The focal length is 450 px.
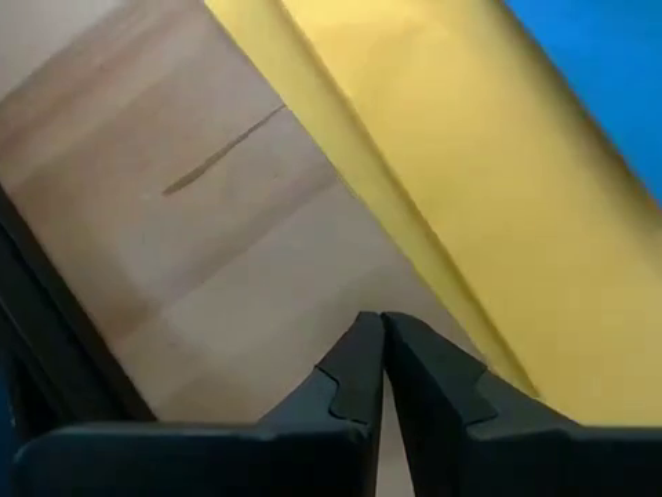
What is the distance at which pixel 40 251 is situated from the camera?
0.121 meters

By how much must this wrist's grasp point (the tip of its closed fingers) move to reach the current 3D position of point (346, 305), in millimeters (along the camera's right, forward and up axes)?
(-8, 2, 6)

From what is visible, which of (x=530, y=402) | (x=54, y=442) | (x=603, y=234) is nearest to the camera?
(x=54, y=442)

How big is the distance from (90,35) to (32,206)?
4.7 centimetres

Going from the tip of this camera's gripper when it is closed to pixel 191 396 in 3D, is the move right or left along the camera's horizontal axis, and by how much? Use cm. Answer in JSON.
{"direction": "left", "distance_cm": 5.1}

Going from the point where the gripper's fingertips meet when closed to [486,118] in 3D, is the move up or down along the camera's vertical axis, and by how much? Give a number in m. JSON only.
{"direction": "up", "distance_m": 0.050}

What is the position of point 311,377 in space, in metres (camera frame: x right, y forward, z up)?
(-0.003, 0.069, -0.020)

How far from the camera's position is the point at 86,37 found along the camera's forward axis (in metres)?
0.111

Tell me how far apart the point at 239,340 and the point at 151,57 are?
0.074 meters

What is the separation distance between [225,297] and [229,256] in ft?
0.036

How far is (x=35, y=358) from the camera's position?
108 millimetres

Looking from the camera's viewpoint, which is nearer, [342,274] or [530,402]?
[530,402]

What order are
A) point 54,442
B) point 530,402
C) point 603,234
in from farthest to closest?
point 603,234
point 530,402
point 54,442

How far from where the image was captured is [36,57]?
114 millimetres

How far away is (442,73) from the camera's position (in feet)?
0.330

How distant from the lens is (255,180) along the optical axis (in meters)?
0.110

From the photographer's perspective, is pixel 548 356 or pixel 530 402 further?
pixel 548 356

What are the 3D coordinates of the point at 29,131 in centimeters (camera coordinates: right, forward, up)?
(-7.9, 11.8, 3.1)

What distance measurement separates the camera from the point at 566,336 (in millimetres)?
105

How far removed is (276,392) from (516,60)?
0.325ft

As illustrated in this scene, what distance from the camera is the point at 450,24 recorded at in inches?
3.88

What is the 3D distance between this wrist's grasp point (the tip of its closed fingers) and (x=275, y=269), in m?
0.030

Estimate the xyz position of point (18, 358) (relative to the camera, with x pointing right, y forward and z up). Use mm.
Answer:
(-74, 106, -26)

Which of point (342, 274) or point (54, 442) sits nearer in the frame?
point (54, 442)

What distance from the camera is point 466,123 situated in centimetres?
10.1
